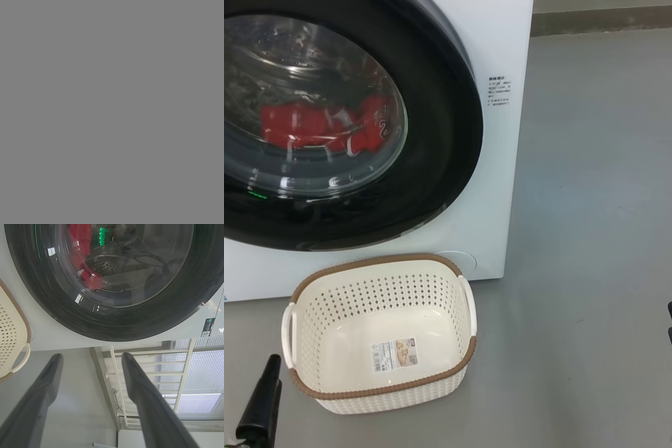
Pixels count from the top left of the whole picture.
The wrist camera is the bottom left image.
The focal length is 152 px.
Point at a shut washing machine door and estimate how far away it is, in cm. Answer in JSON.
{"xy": [66, 301], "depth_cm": 41.5}
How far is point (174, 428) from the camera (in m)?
0.051
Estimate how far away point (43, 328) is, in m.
0.531
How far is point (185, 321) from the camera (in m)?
0.444
